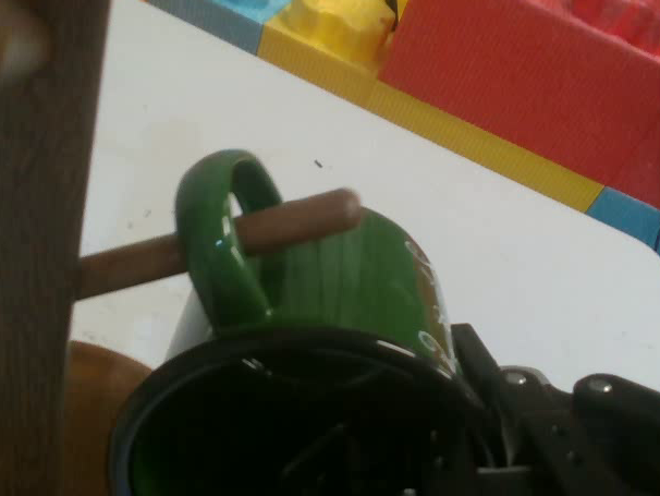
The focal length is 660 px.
So how far away from us is pixel (554, 298) in this picture (millimetres)? Number only.
424
How far is pixel (92, 69) from pixel (559, 23) (millimetres)? Number only.
660
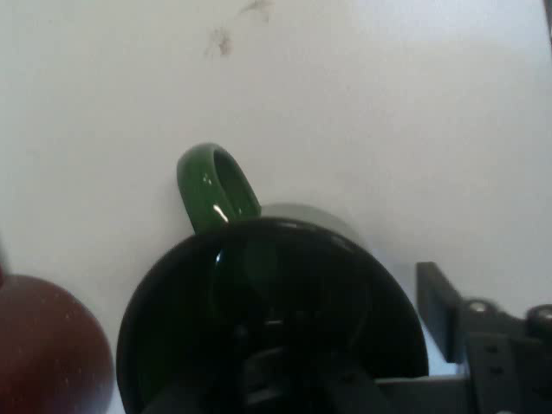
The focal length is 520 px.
So how far away from us is pixel (425, 148) in this picture (millimetres)? Number only.
214
How far is pixel (288, 21) from pixel (518, 144) (millimetres)? Number only.
104
